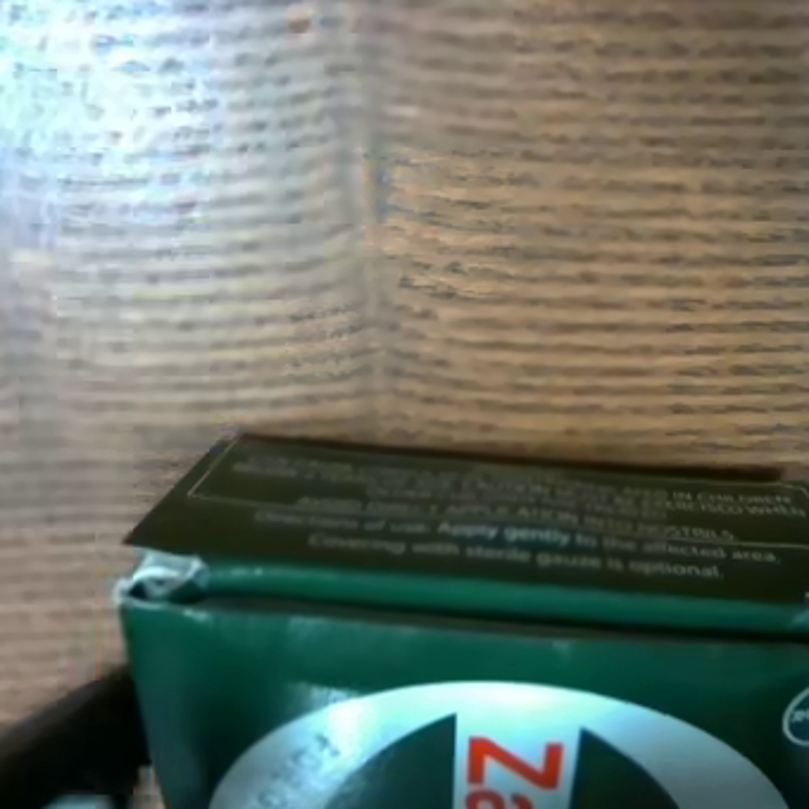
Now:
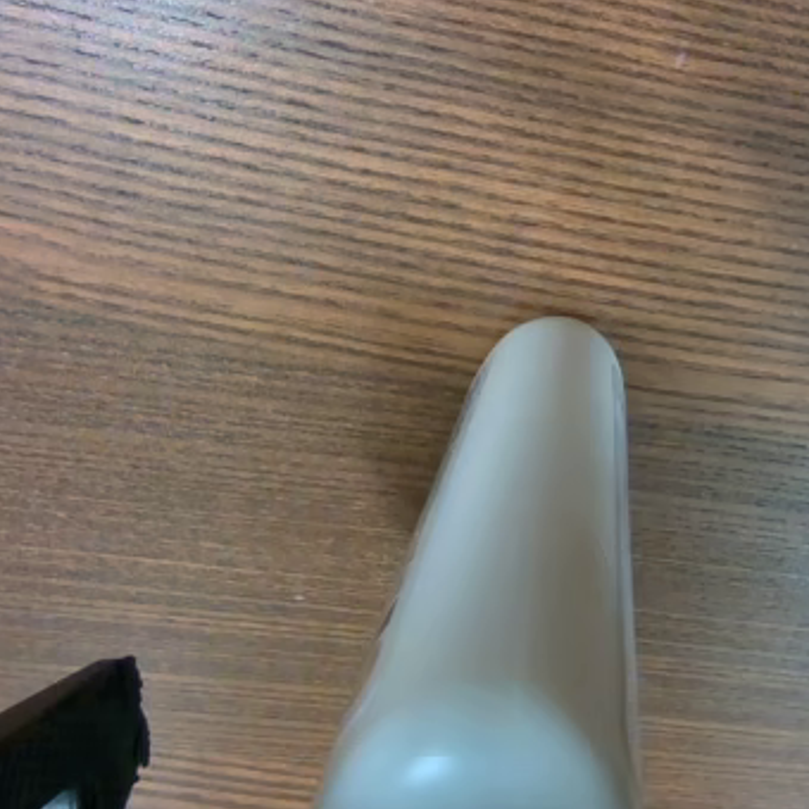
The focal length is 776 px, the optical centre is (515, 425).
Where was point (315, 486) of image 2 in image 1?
out of view
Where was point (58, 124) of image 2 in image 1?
out of view
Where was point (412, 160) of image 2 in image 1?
out of view
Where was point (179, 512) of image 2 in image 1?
out of view
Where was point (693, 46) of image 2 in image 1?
out of view
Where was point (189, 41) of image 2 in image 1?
out of view
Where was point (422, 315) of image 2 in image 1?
out of view
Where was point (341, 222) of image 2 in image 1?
out of view
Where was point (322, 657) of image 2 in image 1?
out of view
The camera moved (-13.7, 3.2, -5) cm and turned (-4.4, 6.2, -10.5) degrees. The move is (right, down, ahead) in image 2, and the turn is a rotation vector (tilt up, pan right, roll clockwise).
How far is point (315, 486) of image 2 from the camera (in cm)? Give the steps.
In image 1: out of view, so can't triangulate
Estimated depth ≈ 15.9 cm
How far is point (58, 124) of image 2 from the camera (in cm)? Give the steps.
In image 1: out of view, so can't triangulate
Estimated depth ≈ 12.4 cm
